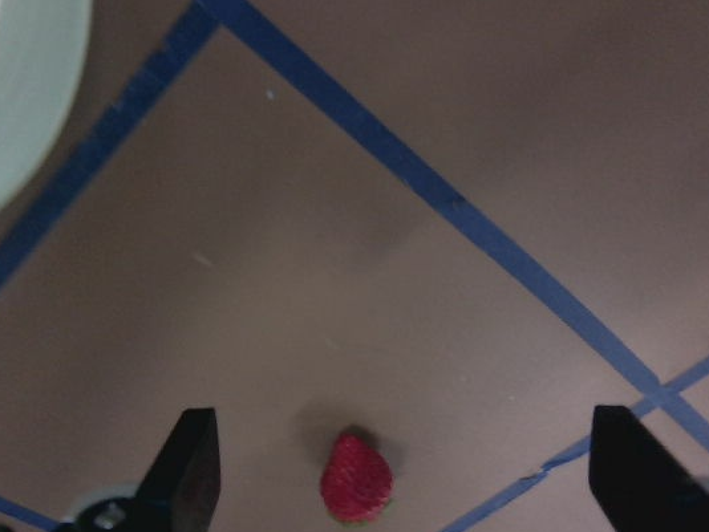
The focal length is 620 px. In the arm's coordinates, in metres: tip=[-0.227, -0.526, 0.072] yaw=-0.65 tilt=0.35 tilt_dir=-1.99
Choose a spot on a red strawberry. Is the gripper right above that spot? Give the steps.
Red strawberry: at (356, 483)
Going straight down, the gripper lands at: (374, 269)
Offset right in the image: about -0.011 m
Offset up in the image: about -0.091 m
Image right, in the arm's axes = (cos(yaw), sin(yaw)) = (cos(-0.65), sin(-0.65)) = (0.796, -0.605)
Image up, in the arm's axes = (-sin(yaw), cos(yaw)) = (0.605, 0.796)
Move = offset right * image right + offset up * image up = -0.011 * (0.796, -0.605) + (-0.091) * (0.605, 0.796) = (-0.064, -0.066) m
Goal = tip + move = (-0.227, -0.526) + (-0.064, -0.066) = (-0.291, -0.592) m
Distance to move = sqrt((-0.064)^2 + (-0.066)^2) = 0.092 m
Lined up (within 0.02 m)? 0.092 >= 0.02, so no
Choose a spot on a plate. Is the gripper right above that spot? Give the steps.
Plate: at (5, 19)
Going straight down, the gripper lands at: (374, 269)
Offset right in the image: about -0.098 m
Offset up in the image: about 0.091 m
Image right, in the arm's axes = (cos(yaw), sin(yaw)) = (cos(-0.65), sin(-0.65)) = (0.796, -0.605)
Image up, in the arm's axes = (-sin(yaw), cos(yaw)) = (0.605, 0.796)
Move = offset right * image right + offset up * image up = -0.098 * (0.796, -0.605) + 0.091 * (0.605, 0.796) = (-0.023, 0.132) m
Goal = tip + move = (-0.227, -0.526) + (-0.023, 0.132) = (-0.250, -0.394) m
Distance to move = sqrt((-0.023)^2 + 0.132^2) = 0.134 m
Lined up (within 0.02 m)? 0.134 >= 0.02, so no
